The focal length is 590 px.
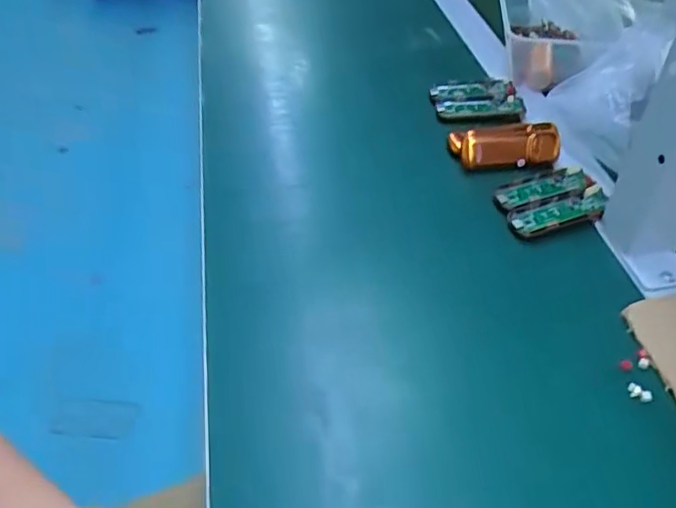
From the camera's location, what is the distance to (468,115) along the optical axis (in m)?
0.550

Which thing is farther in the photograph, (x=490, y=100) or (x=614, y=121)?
(x=490, y=100)

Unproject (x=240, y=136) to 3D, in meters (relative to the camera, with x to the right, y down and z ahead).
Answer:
(-0.114, -0.137, 0.691)

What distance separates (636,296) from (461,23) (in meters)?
0.932

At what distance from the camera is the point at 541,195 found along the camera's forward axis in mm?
462

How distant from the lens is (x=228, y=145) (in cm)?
70.7

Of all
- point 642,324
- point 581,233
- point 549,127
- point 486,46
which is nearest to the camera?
point 642,324

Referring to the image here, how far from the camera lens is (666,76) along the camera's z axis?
1.157 feet

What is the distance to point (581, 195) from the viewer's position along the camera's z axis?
1.499ft

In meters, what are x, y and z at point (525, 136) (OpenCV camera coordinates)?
(0.157, -0.098, 0.493)

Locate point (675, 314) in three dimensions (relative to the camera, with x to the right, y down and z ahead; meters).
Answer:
(0.223, 0.040, 0.386)

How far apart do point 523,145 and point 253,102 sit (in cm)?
29.3

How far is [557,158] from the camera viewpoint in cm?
49.7

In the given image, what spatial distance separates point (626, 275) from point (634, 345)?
0.053 metres

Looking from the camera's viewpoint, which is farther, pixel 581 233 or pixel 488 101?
pixel 488 101

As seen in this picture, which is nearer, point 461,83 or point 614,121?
point 614,121

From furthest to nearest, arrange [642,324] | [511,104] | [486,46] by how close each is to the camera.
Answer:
[486,46]
[511,104]
[642,324]

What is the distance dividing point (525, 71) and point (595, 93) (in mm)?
97

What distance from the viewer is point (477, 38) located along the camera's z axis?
1194 millimetres

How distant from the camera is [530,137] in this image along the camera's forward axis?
49.1 cm

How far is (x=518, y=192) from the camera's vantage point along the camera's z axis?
0.467 metres

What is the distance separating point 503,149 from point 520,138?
16mm

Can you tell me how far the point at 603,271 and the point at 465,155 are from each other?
6.06 inches
